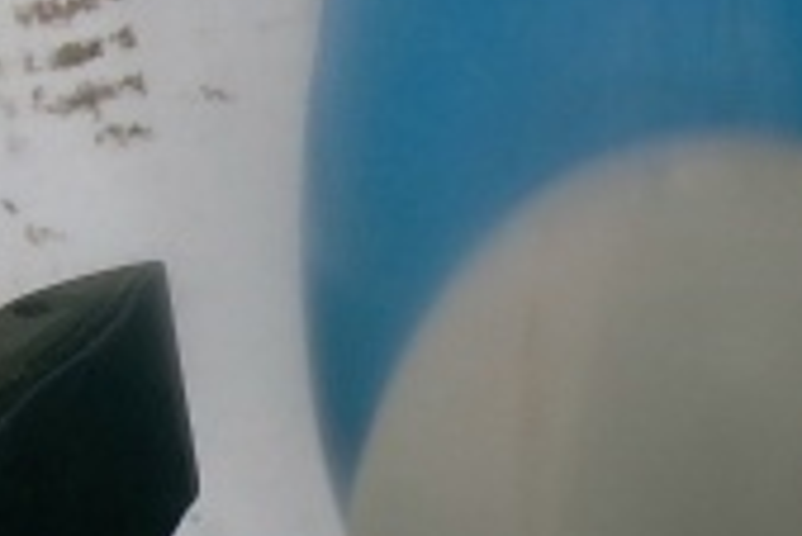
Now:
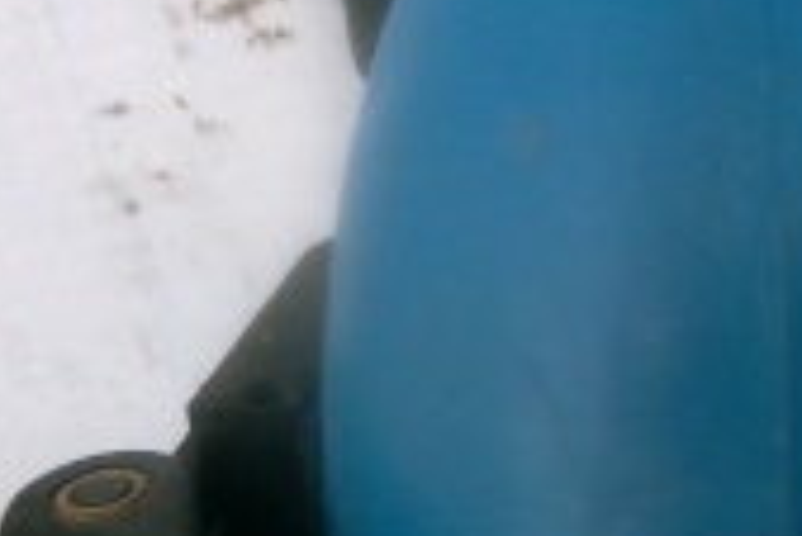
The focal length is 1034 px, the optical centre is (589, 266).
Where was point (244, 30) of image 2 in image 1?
[92, 125]
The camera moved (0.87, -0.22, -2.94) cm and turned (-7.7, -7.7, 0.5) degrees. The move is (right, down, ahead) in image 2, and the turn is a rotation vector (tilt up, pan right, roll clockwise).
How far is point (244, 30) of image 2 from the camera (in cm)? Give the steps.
In image 1: (92, 125)
Lens distortion: small
Corrected for the turn = (92, 125) rotated by (7.7, 7.7, -0.5) degrees = (241, -5)
Parallax in y = -5 - 30 = -35 px
Pixels from centre = -5 - 266 = -271 px
Depth = (focal length · move down - pixels from centre · move ahead) / parallax = (1034 · (-0.22) - (-271) · (-2.94)) / (-35) = (-227.48 - 796.74) / (-35) = -1024.22 / (-35) = 29.3 cm
